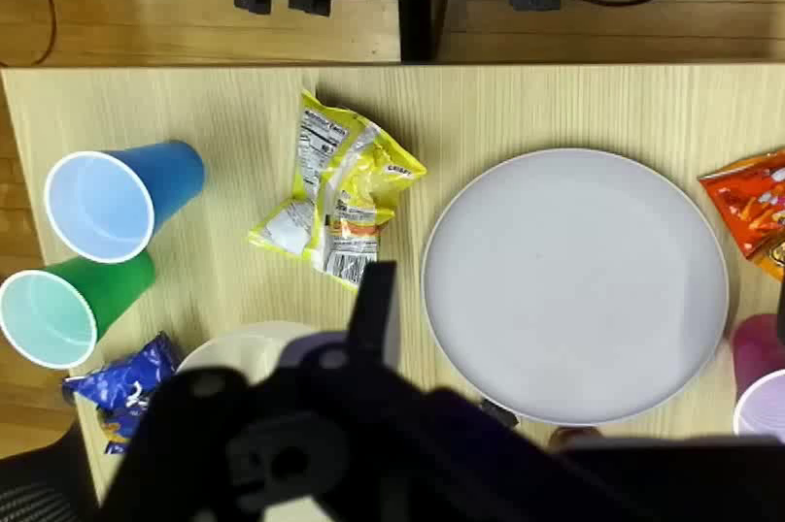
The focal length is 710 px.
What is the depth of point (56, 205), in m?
0.572
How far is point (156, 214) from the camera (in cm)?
56.2
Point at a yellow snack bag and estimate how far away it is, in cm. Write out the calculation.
Position in the image: (358, 168)
Edges: (307, 260), (369, 120)
Size in pixels = √((369 − 307)² + (260 − 120)²) = 153 px
Real size ≈ 13.0 cm
Distance from the camera = focal length × real size / size in pixels = 710 × 13.0 / 153 = 60.3 cm
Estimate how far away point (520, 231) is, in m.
0.624
